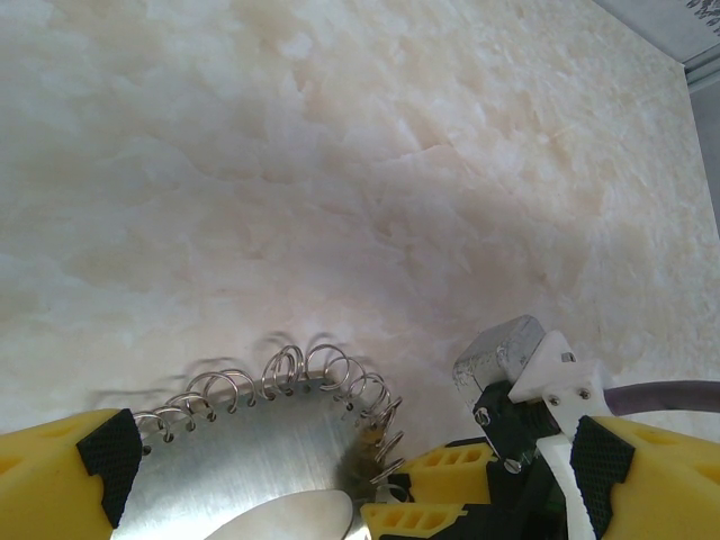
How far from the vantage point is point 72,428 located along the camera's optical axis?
0.266 feet

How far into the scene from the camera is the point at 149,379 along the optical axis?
190mm

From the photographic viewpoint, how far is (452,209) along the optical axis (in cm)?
31.1

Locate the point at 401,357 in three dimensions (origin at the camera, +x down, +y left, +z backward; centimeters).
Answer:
(4.9, -2.9, -26.2)

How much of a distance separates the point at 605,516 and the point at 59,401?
7.30 inches

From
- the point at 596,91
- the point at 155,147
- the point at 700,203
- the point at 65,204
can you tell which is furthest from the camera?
the point at 700,203

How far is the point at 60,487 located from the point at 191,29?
233 mm

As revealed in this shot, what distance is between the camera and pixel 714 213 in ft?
1.960

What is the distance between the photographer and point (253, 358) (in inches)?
8.49

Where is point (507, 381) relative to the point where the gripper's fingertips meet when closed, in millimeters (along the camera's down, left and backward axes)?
(2, -52, -56)

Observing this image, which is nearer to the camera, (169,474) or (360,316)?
(169,474)

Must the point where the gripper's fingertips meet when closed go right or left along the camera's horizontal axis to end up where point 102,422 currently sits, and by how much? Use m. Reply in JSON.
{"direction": "left", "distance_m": 0.048}

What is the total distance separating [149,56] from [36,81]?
5.2 centimetres

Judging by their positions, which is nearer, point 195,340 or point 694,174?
point 195,340

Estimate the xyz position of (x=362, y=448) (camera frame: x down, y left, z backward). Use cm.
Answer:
(9.4, -0.6, -23.7)

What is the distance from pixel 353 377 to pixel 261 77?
0.579 ft

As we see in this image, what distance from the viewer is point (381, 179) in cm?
28.2

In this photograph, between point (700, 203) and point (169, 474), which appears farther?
point (700, 203)

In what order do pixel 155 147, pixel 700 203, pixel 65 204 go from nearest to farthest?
pixel 65 204 → pixel 155 147 → pixel 700 203

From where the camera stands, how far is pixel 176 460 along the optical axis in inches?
7.42

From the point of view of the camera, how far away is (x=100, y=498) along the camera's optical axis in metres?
0.082

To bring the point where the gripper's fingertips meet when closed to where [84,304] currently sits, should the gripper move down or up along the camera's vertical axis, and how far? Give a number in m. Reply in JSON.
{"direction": "up", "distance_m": 0.022}

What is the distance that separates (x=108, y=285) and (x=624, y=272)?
17.08 inches

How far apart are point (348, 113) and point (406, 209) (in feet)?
0.234

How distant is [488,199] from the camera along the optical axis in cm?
33.4

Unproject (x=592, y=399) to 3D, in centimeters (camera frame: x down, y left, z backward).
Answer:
(3.5, -6.6, -12.0)

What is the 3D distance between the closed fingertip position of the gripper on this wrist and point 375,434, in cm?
15.9
